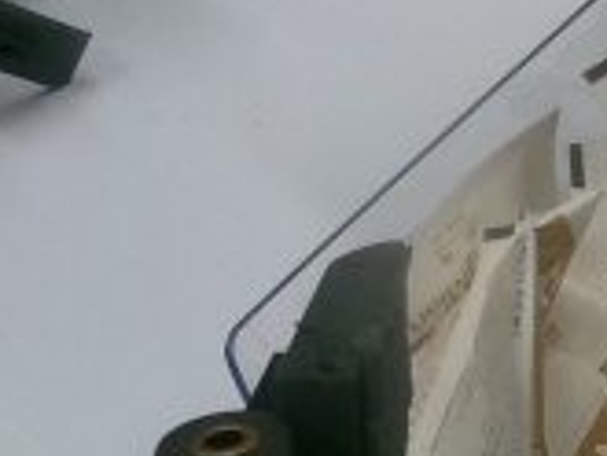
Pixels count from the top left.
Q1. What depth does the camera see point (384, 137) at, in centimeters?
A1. Around 26.8 cm.

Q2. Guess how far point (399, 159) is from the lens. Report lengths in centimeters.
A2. The camera is 25.9 cm from point (399, 159).

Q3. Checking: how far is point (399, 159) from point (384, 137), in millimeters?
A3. approx 13 mm

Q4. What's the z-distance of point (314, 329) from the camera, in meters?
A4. Somewhere near 0.081 m.

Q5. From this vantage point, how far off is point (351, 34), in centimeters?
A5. It's 31.4 cm away.

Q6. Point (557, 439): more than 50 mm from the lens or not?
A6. Yes.

